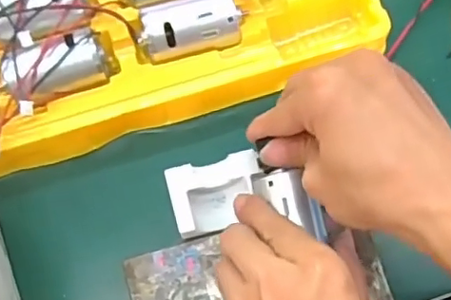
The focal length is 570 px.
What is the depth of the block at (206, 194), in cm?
33.7
